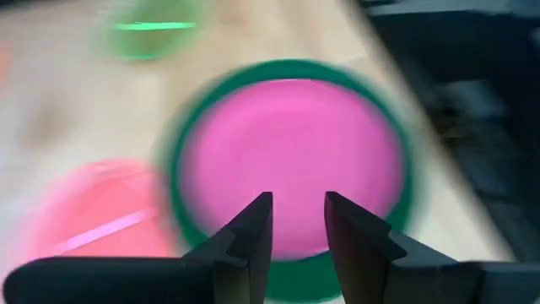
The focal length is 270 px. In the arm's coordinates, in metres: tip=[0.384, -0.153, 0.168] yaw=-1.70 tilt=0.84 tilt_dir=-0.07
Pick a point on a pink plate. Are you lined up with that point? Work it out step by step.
Pink plate: pixel (295, 139)
Where the gripper would land if it went straight down: (295, 256)
Offset right in the picture ≈ 0.006 m
Offset up in the picture ≈ 0.127 m
Picture right, in the arm's axes = (cos(yaw), sin(yaw)) = (cos(-1.70), sin(-1.70)) = (-0.129, -0.992)
Picture up, in the arm's axes = (-sin(yaw), cos(yaw)) = (0.992, -0.129)
Move = offset right × picture right + offset up × picture up = 0.006 × (-0.129, -0.992) + 0.127 × (0.992, -0.129) = (0.125, -0.022) m
Target = tip + move = (0.384, -0.153) + (0.125, -0.022) = (0.509, -0.175) m
Distance to move = √(0.125² + (-0.022)²) = 0.127 m
Lined up (within 0.02 m)? 0.127 ≥ 0.02, so no
